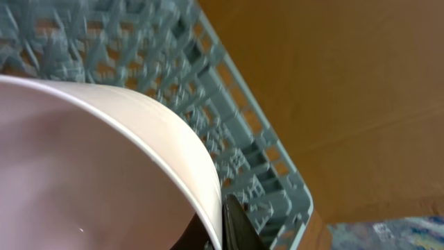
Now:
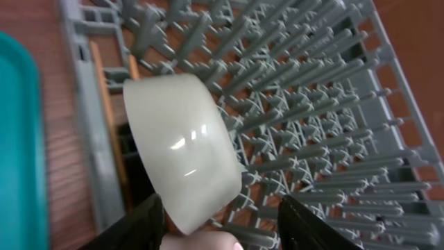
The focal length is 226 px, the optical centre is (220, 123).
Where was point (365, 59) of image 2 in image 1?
[204, 57]
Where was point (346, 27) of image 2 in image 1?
[181, 28]
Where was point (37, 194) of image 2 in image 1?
out of view
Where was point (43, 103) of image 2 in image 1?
out of view
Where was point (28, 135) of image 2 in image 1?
out of view
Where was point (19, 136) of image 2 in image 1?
out of view
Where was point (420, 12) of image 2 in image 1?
[246, 10]
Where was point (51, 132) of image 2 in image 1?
out of view
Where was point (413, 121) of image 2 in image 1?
[253, 110]
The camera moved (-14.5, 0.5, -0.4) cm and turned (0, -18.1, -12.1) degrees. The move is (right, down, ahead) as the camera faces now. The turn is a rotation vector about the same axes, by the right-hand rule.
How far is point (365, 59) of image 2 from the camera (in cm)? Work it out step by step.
Match in image 1: (204, 57)
Lens distortion: small
With the camera's turn undone = (204, 57) rotated by (0, 18.1, 12.1) degrees = (291, 60)
Parallax in x = 291 − 365 = -74 px
Pixels from centre = 291 − 220 = 71 px
Depth = (focal length × move right − pixels from centre × move ahead) ÷ parallax = (226 × (-14.5) − 71 × (-0.4)) ÷ (-74) = (-3277 − (-28.4)) ÷ (-74) = -3248.6 ÷ (-74) = 43.9 cm
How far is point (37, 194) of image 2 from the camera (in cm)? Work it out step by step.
Match in image 1: out of view, so can't triangulate
Estimated depth ≈ 18.2 cm
